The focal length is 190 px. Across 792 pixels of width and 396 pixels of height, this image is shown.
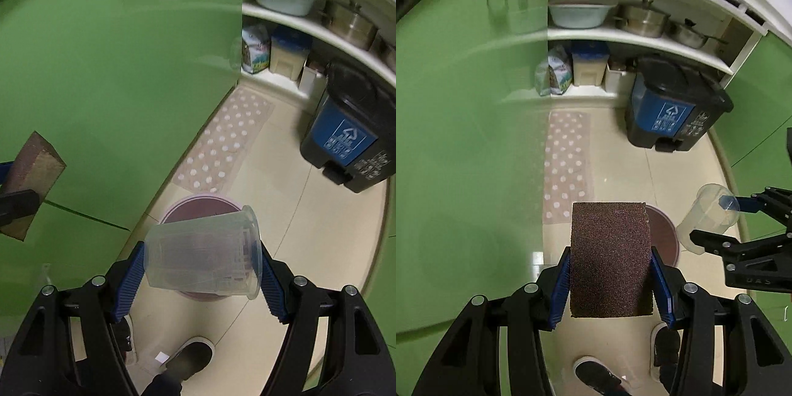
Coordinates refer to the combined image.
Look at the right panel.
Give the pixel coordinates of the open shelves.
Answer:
(639, 40)

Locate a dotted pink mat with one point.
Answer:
[565,161]

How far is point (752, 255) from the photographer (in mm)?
108

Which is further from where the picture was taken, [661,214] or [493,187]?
[661,214]

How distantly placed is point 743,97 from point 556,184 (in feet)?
3.222

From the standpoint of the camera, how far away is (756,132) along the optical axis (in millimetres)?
570

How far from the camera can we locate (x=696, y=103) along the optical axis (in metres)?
0.542

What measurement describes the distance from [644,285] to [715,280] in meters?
0.804

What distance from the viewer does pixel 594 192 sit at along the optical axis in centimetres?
74.4

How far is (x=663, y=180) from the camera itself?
2.597 ft

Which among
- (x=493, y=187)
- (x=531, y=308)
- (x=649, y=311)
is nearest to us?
(x=531, y=308)

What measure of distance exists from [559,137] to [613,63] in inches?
17.90

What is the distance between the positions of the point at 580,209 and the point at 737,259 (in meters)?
0.134

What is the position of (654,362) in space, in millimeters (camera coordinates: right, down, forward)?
(214, 622, 476)

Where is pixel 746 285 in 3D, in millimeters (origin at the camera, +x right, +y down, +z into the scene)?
(111, 64, 93)

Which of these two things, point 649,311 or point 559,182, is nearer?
point 649,311

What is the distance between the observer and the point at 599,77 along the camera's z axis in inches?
31.41

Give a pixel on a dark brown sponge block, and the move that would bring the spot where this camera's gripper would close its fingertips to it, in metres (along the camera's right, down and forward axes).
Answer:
(611, 259), offset (-0.002, -0.006, -0.027)

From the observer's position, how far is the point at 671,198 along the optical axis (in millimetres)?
761

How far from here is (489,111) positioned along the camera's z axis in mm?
203
